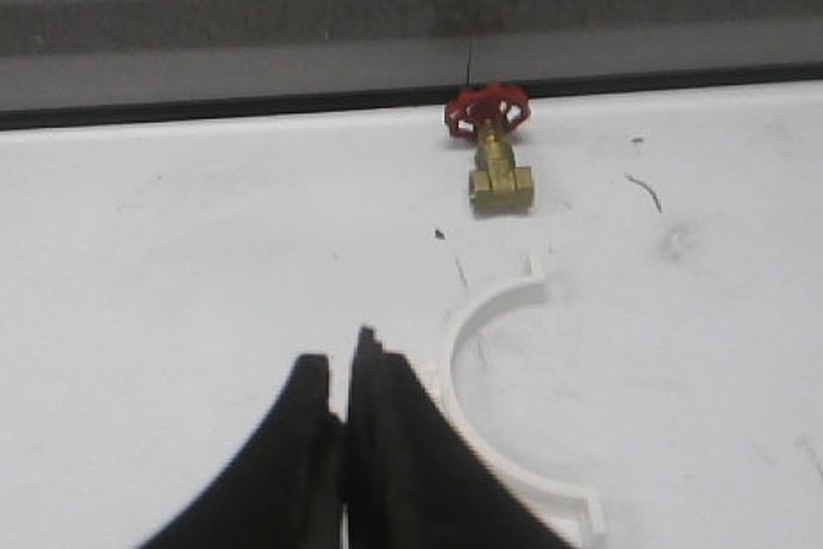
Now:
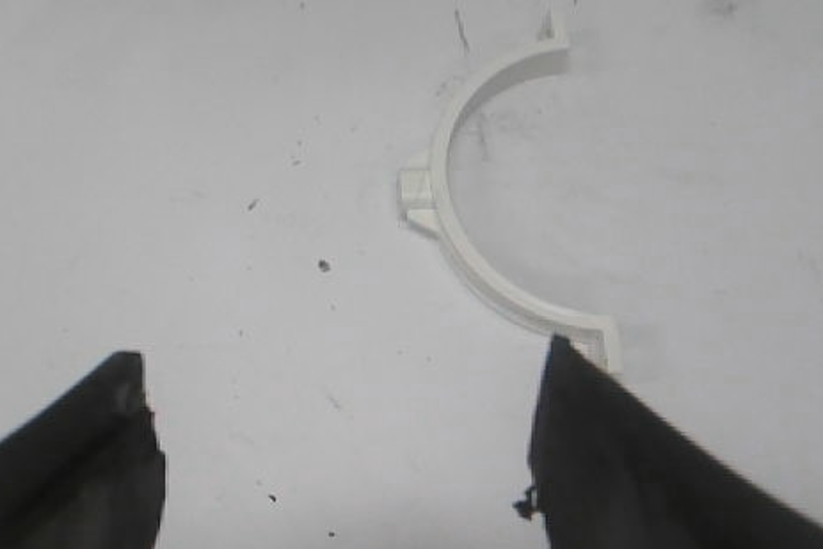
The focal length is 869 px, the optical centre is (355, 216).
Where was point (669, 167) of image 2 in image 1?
[636, 375]
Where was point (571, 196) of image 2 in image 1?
[556, 397]
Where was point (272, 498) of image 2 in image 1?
out of view
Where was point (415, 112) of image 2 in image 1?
[425, 333]
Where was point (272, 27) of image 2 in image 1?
[312, 271]
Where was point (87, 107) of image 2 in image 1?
[165, 332]
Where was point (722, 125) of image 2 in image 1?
[677, 342]
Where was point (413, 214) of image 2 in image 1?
hidden
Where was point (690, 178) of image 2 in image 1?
[654, 383]
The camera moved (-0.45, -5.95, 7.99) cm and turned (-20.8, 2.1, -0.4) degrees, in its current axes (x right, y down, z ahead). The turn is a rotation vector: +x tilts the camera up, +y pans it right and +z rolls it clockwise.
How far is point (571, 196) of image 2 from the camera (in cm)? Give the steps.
Same point in image 1: (556, 397)
Lens distortion: small
With the camera's turn undone = (556, 397) rotated by (20.8, -2.1, 0.4) degrees = (521, 79)
Parallax in y = 79 - 196 = -117 px
Pixels from centre = 79 - 216 = -137 px
Depth = (focal length × move down - pixels from centre × move ahead) / parallax = (869 × (-5.95) - (-137) × 7.99) / (-117) = (-5170.55 - (-1094.63)) / (-117) = -4075.92 / (-117) = 34.8 cm
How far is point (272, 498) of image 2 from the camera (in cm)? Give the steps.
Same point in image 1: out of view, so can't triangulate
Depth ≈ 30.0 cm
